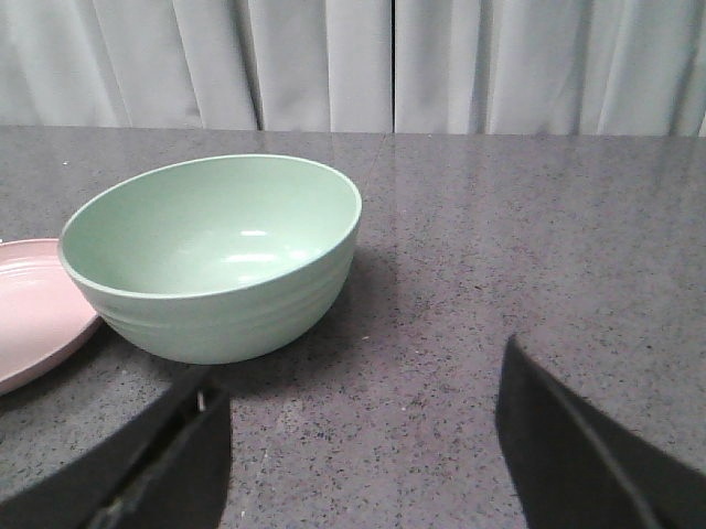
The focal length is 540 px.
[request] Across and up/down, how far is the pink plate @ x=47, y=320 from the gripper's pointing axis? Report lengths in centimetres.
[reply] Left 24.3 centimetres / down 13.1 centimetres
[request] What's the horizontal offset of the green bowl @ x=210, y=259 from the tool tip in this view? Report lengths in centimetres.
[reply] Left 12.3 centimetres
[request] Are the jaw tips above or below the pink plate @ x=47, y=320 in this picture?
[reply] Below
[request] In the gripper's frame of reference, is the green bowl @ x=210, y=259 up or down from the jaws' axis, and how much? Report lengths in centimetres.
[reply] Down 9.7 centimetres
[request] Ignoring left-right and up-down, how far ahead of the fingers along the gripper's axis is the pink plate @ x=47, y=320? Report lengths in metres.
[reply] 0.286 metres
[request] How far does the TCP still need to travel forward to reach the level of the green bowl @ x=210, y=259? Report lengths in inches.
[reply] 13.0 inches
